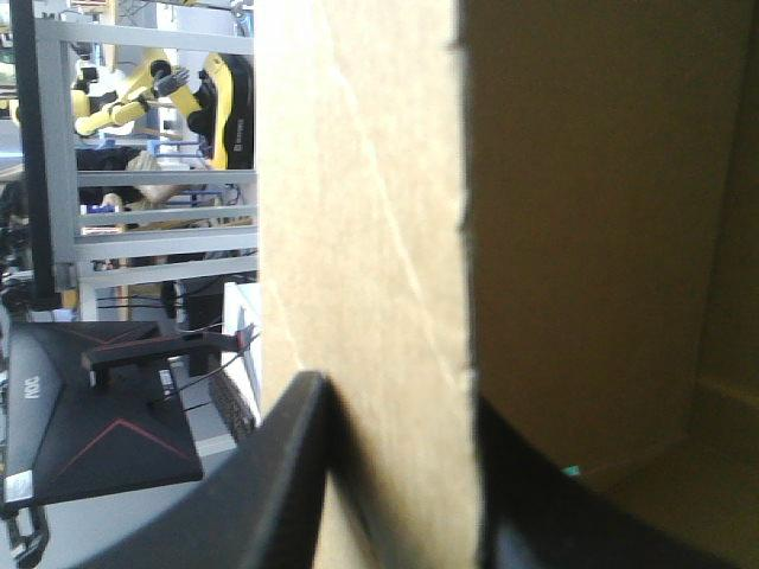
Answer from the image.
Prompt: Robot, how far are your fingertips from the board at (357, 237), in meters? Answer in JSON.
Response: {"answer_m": 0.044}

